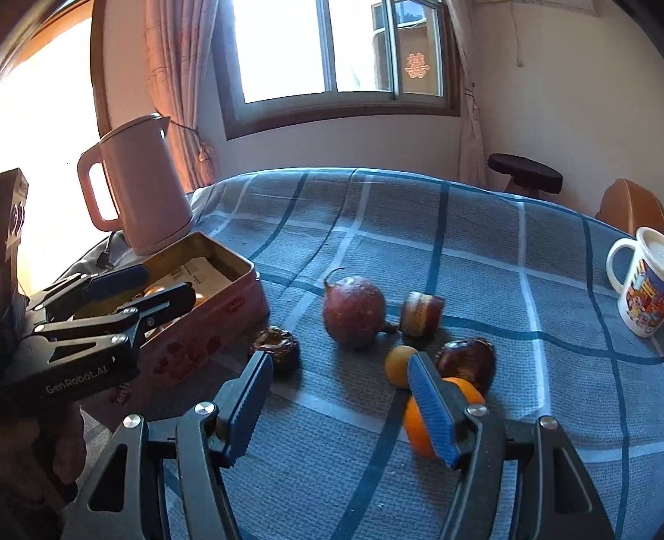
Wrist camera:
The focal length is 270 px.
Q1. Need to know the nearer one: the surface at (238, 336) or the surface at (197, 200). Answer in JSON.
A1. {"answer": "surface at (238, 336)"}

Q2. Need to know the nearer one: the surface at (291, 140) or the surface at (455, 124). Answer in JSON.
A2. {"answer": "surface at (291, 140)"}

Q3. Need to know the nearer one: the surface at (348, 237) or the surface at (304, 415). Answer in JSON.
A3. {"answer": "surface at (304, 415)"}

